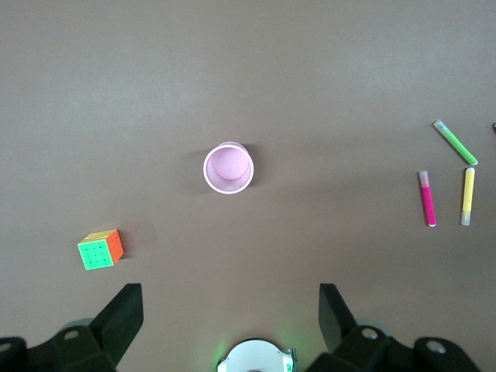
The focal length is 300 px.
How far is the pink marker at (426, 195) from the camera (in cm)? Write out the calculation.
Real size ≈ 13.3 cm
Edge pixels: (422, 170), (432, 226)
Size in the image = sqrt((432 - 422)^2 + (226 - 170)^2) = 57 px
Distance from the camera = focal length * real size / size in the image = 300 * 13.3 / 57 = 70.0 cm
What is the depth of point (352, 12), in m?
0.572
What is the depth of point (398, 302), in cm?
73.1
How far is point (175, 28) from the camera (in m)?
0.569
